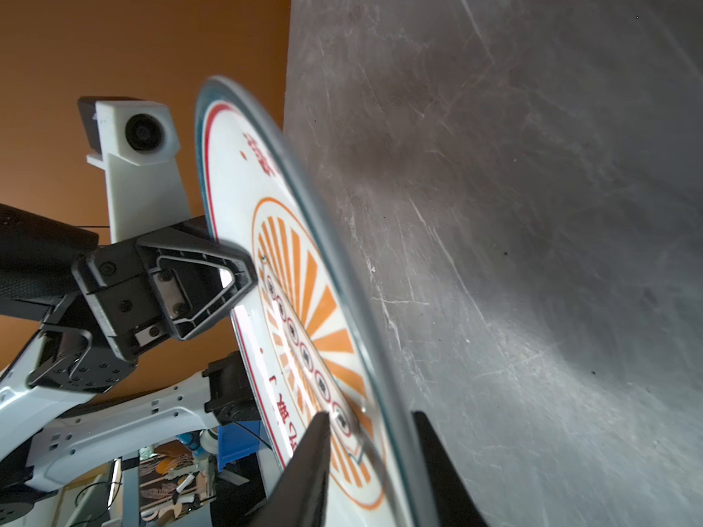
What's the camera-distance offset of the surface at (x=32, y=59) beyond the surface at (x=700, y=458)?
0.355 m

Tell me: the surface at (x=588, y=184) or the surface at (x=278, y=7), which is nearer the camera?
the surface at (x=588, y=184)

Need to know the nearer one: the surface at (x=316, y=450) or the surface at (x=267, y=272).
the surface at (x=316, y=450)

What depth does the camera see the surface at (x=128, y=271) at?
0.185 m

What is the direct line distance between the surface at (x=700, y=458) and the surface at (x=32, y=59)?
0.802 m

